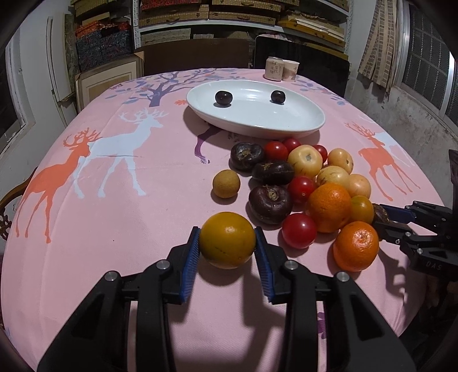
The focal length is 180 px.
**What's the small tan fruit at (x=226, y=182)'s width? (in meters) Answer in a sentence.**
Width-wise, the small tan fruit at (x=226, y=182) comes in at 0.03 meters.

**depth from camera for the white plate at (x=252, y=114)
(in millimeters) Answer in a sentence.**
The distance between the lens and the white plate at (x=252, y=114) is 298 millimeters.

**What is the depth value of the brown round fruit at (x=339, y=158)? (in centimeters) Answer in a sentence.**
Relative to the camera, the brown round fruit at (x=339, y=158) sits at a depth of 19 centimeters.

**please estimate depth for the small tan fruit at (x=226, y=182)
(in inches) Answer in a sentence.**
The small tan fruit at (x=226, y=182) appears at a camera distance of 6 inches.

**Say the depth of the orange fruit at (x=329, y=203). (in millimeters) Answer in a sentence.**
The distance between the lens and the orange fruit at (x=329, y=203) is 128 millimeters.

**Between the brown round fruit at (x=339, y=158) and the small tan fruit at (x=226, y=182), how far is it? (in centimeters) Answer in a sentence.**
In the real scene, the small tan fruit at (x=226, y=182) and the brown round fruit at (x=339, y=158) are separated by 15 centimeters, point to point.

